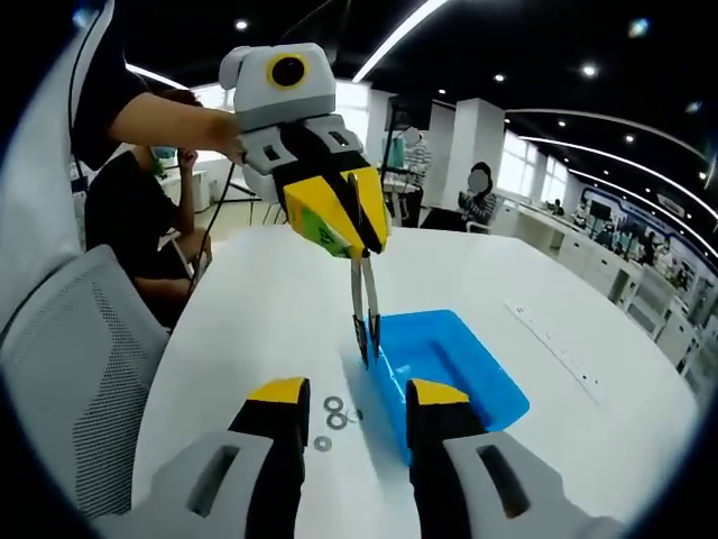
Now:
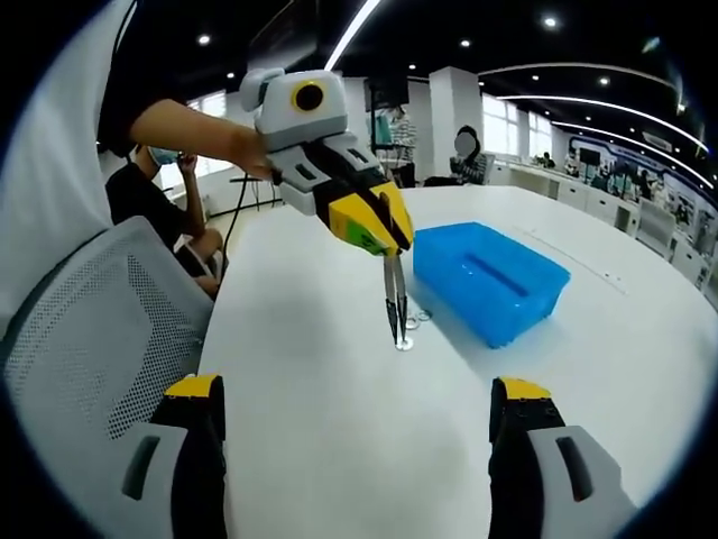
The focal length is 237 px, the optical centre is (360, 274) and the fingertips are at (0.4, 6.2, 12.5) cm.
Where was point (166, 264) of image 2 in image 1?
[123, 297]
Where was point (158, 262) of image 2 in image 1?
[116, 294]
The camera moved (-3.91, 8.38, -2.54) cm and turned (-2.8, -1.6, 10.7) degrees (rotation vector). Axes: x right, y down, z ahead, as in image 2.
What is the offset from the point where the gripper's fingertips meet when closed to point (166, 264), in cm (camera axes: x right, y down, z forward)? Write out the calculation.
Match in image 1: (123, 297)
Lens distortion: too large to triangulate
Depth by eye ≈ 21.5 cm
Right of the camera ≈ -23.3 cm
Down from the camera ≈ -1.2 cm
Offset = (right, down, depth) − fingertips = (-23.3, -1.2, 21.5) − (0.4, 6.2, 12.5) = (-23.7, -7.4, 9.0) cm
Between the fingers? no
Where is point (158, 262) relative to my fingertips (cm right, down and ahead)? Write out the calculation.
Match in image 1: (116, 294)
Lens distortion: too large to triangulate
Depth by eye ≈ 20.5 cm
Right of the camera ≈ -23.8 cm
Down from the camera ≈ -1.4 cm
Offset = (right, down, depth) − fingertips = (-23.8, -1.4, 20.5) − (0.4, 6.2, 12.5) = (-24.2, -7.6, 8.0) cm
Between the fingers? no
